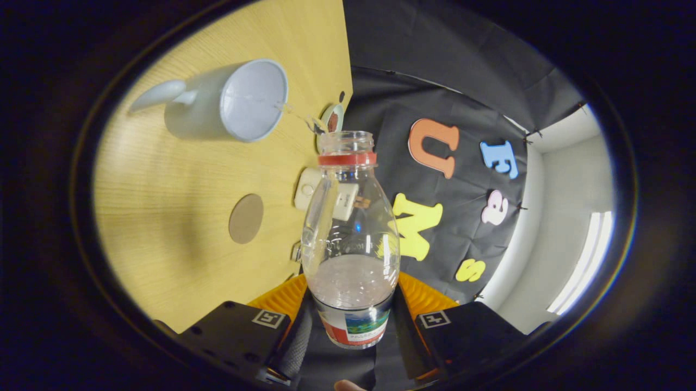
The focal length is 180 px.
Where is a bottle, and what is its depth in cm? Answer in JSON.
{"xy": [349, 240], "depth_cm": 9.0}
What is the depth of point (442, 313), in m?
0.068
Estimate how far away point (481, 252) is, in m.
0.923
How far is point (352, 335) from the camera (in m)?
0.101
